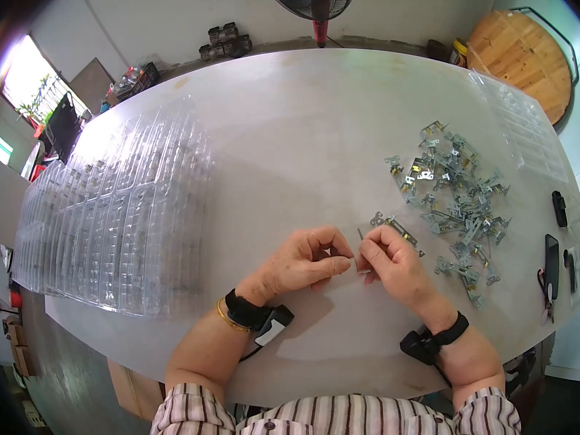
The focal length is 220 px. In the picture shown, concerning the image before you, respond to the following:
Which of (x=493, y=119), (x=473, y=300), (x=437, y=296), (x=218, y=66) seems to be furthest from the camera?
(x=218, y=66)

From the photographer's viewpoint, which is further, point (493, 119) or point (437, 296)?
point (493, 119)

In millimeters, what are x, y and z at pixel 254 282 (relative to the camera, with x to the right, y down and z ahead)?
(-48, 87, 293)

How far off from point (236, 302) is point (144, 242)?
15.6 cm

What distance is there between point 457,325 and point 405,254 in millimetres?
140

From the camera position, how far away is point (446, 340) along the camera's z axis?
22.6 centimetres

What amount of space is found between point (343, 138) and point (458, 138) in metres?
0.27

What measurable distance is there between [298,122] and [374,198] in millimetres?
239

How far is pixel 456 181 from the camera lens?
357 mm

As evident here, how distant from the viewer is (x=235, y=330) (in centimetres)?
28.5

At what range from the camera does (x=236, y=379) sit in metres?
0.31

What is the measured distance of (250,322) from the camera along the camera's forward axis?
11.76 inches

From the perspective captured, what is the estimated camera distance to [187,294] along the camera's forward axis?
0.991ft

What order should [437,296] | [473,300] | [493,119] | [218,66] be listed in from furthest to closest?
1. [218,66]
2. [493,119]
3. [473,300]
4. [437,296]

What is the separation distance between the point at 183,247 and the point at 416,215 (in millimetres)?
392

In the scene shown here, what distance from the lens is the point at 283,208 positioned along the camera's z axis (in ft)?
1.31

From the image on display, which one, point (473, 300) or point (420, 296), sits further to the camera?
point (473, 300)

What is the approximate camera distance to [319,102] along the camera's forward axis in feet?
1.60

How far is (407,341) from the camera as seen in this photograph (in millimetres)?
263

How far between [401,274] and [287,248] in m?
0.15

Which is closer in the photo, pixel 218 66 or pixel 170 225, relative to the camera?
pixel 170 225

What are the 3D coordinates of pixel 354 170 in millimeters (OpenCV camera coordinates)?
(119, -89, 402)

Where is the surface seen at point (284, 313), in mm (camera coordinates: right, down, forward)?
(-10, 139, 303)
